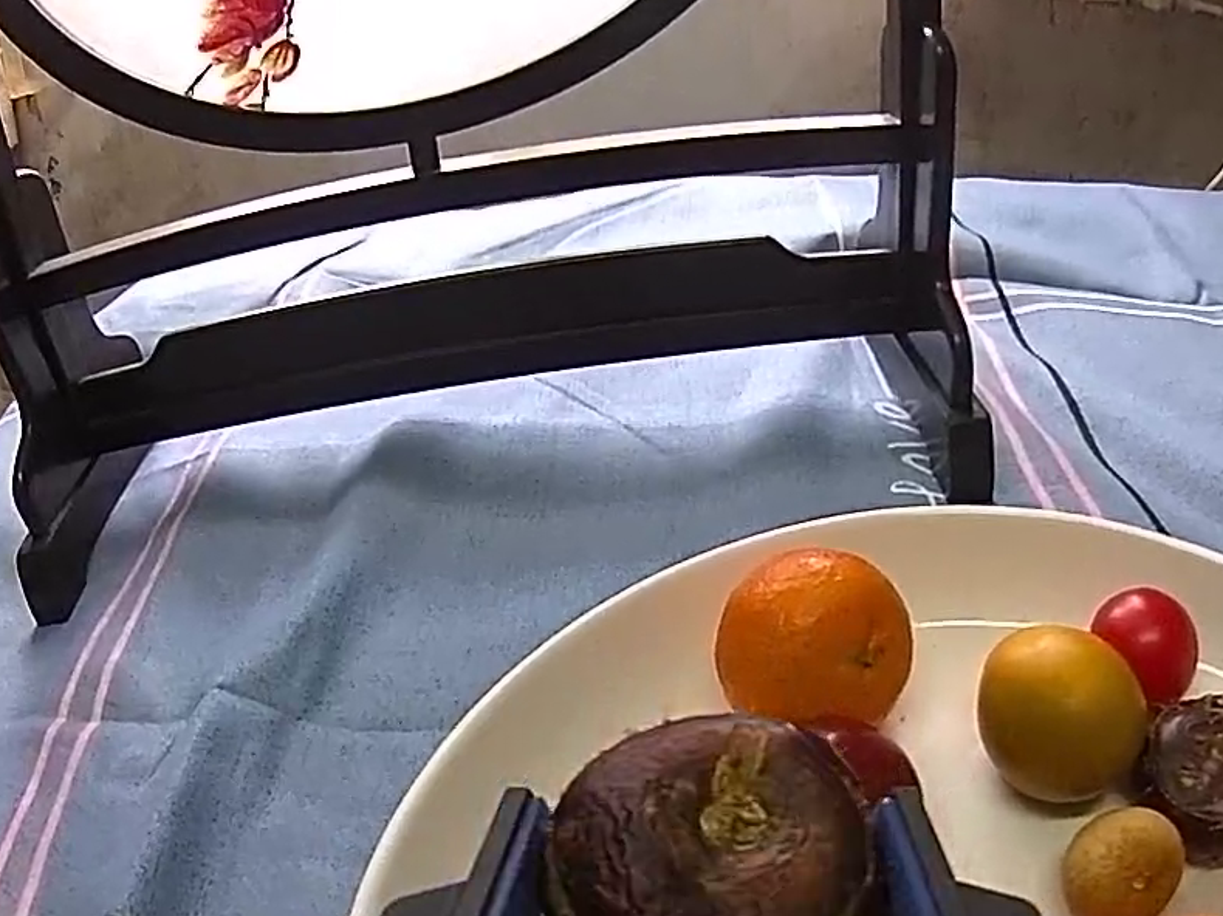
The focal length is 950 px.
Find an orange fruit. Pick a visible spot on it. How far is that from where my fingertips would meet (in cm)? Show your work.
Where the fingertips would meet: at (704, 829), depth ≈ 13.1 cm
Orange fruit: at (810, 642), depth ≈ 20.0 cm
Ahead = object depth − fingertip depth = 20.0 − 13.1 = 6.9 cm
Right of the fingertips ≈ 2.2 cm
Down from the fingertips ≈ -2.2 cm
Straight-line distance = √(ahead² + right² + down²) = √(6.9² + 2.2² + (-2.2)²) = 7.6 cm
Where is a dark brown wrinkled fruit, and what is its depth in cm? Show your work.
Pixel: (715, 893)
Edge pixels: (547, 873), (873, 873)
Apparent size = 873 − 547 = 326 px
True size ≈ 3.7 cm
Distance = focal length × true size ÷ apparent size = 950 × 3.7 ÷ 326 = 10.8 cm
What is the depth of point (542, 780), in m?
0.204
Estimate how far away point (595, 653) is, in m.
0.220
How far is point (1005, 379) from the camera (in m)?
0.368
